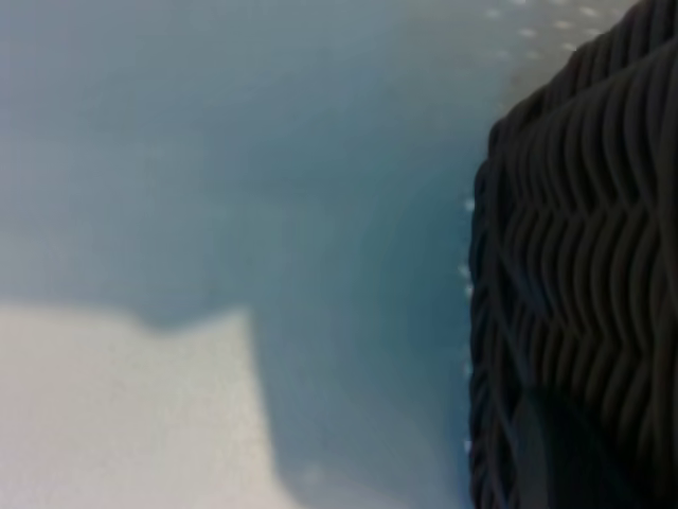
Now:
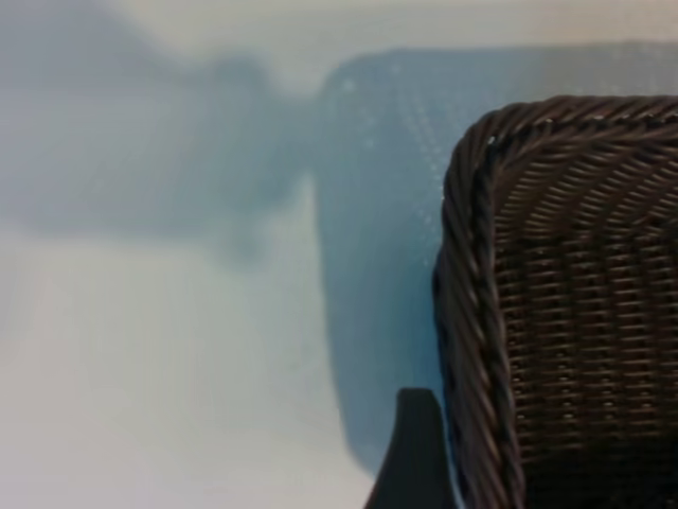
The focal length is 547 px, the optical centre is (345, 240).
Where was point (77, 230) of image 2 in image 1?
out of view
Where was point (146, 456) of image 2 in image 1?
out of view
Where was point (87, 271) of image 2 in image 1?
out of view
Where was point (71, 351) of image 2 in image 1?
out of view
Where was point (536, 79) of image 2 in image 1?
out of view
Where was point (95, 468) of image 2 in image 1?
out of view
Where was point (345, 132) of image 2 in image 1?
out of view
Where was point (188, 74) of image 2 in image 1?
out of view
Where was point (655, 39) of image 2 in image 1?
out of view
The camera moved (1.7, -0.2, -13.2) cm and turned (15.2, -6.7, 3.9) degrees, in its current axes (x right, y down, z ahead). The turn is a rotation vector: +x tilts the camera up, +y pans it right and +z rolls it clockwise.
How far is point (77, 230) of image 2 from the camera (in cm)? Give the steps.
Match in image 1: out of view, so can't triangulate
Estimated depth ≈ 24.6 cm
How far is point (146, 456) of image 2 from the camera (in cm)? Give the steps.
Match in image 1: out of view, so can't triangulate
Estimated depth ≈ 24.0 cm
